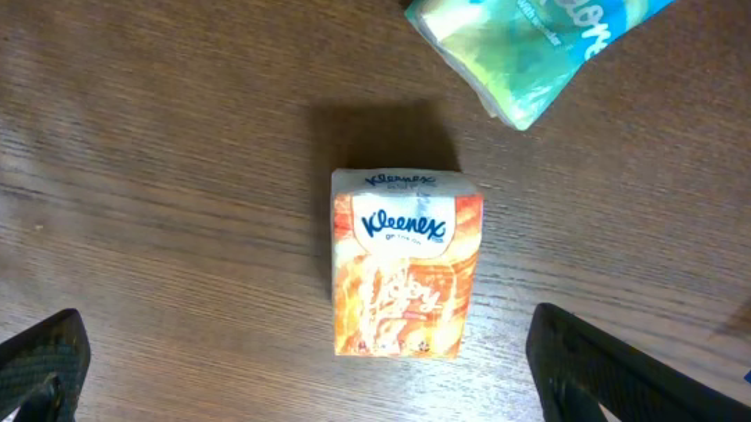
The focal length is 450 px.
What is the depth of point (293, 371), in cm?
22.1
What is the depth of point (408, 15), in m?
0.146
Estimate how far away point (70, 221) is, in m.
0.192
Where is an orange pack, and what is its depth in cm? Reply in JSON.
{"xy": [407, 211], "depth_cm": 15.4}
